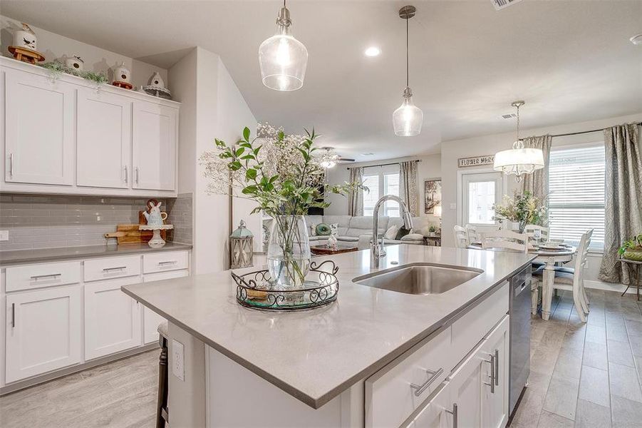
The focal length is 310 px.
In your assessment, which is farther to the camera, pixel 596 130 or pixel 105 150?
pixel 596 130

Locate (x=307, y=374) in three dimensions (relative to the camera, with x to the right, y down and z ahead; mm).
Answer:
(-27, 320, 623)

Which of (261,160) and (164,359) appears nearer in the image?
(261,160)

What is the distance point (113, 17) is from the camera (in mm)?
2420

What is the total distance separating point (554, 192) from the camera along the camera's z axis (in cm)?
550

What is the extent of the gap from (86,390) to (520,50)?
4.47 meters

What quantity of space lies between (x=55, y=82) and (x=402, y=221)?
6.76 metres

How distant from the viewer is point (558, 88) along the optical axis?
3.79 meters

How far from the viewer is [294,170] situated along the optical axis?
3.54 feet

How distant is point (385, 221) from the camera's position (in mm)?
7863

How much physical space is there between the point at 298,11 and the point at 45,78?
1988mm

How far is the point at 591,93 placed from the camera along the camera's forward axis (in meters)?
3.93

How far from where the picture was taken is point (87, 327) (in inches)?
94.0

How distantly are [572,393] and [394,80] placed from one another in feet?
10.6

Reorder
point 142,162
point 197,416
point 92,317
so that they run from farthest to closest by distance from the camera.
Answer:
point 142,162
point 92,317
point 197,416

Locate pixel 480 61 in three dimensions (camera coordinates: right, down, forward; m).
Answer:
(1.60, -1.52, 3.13)

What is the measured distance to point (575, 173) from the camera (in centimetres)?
529

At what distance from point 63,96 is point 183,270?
1698 millimetres

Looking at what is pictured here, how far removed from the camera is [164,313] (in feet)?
3.29

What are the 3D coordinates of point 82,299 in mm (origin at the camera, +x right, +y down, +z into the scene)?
(-1809, 651, 2369)

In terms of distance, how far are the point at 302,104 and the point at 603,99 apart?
4.00 metres

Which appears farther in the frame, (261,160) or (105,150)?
(105,150)

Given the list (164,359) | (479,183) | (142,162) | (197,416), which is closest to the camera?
(197,416)
